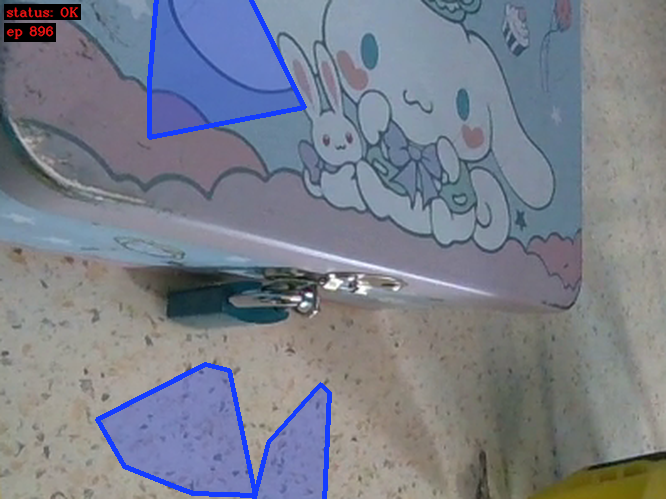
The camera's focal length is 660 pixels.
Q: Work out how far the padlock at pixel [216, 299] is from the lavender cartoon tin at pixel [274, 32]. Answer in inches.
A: 3
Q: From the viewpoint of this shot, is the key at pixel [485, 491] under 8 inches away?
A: No.
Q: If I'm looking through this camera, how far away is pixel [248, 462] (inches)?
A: 8
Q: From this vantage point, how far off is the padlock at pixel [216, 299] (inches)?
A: 7
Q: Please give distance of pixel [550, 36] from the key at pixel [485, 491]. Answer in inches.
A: 8
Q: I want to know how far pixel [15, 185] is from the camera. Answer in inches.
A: 4
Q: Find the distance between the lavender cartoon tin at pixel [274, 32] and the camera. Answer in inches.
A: 5
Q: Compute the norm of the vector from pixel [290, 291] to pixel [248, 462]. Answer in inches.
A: 3
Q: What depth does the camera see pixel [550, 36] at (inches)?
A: 8
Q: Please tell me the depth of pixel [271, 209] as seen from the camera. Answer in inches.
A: 5
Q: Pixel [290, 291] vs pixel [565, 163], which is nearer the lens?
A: pixel [290, 291]
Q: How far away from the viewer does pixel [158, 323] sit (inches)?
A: 7
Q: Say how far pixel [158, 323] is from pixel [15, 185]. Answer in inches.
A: 4
